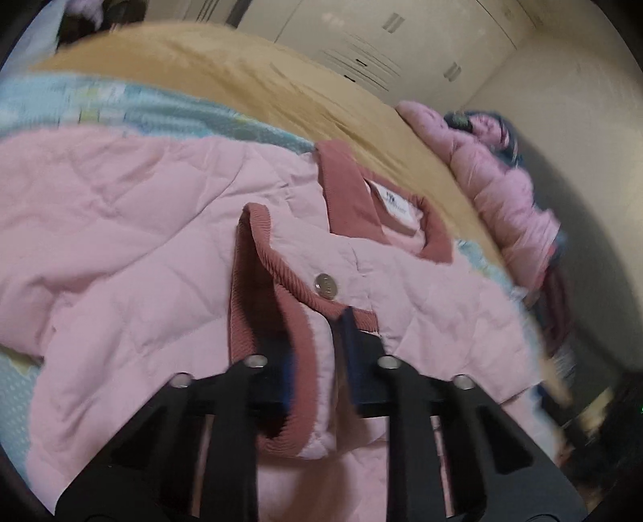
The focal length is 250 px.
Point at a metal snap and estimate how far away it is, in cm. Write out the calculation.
Location: (326, 286)
Edge pixels: (314, 280), (338, 292)
Apparent size = √((338 − 314)² + (292 − 280)²) = 27 px
True size ≈ 1.4 cm
Distance from the camera = focal length × true size / apparent size = 250 × 1.4 / 27 = 13.0 cm
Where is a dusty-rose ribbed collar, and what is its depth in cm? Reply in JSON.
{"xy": [353, 200], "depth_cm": 23.4}
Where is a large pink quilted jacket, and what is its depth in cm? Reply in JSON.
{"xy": [119, 220], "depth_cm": 11.1}
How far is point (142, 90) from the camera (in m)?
0.209
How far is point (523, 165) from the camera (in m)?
1.052
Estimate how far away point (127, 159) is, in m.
0.127
